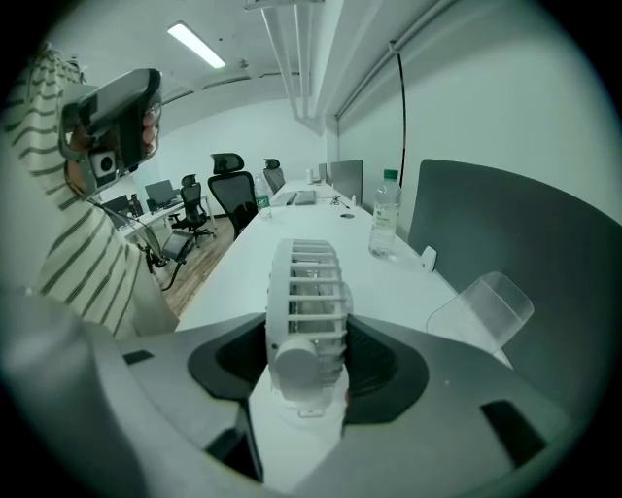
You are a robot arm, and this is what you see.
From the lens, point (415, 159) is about 24.0 inches away.
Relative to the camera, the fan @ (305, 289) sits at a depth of 3.7 inches.
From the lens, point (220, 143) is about 99.1 inches away.
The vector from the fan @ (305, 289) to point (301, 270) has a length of 0.5 inches.
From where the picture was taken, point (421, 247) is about 13.0 inches away.
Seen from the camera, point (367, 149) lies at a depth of 45.5 inches.
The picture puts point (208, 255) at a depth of 75.4 inches.
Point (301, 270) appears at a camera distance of 3.9 inches.
